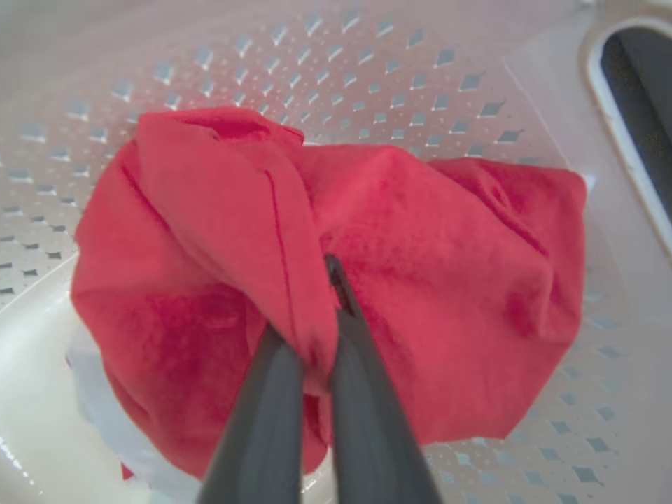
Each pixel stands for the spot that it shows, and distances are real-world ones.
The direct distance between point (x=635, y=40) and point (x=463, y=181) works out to 63 mm.
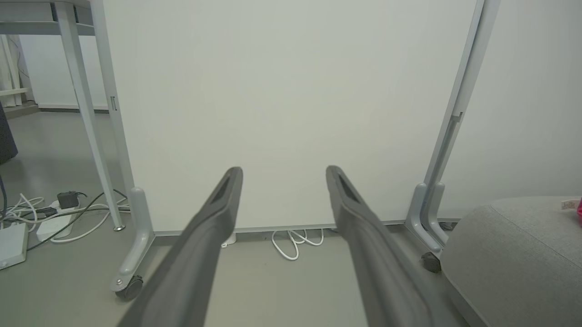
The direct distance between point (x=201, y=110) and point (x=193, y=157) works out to 144 mm.
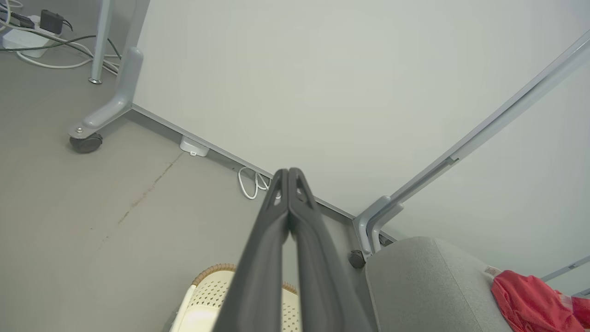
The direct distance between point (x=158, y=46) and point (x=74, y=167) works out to 375 mm.
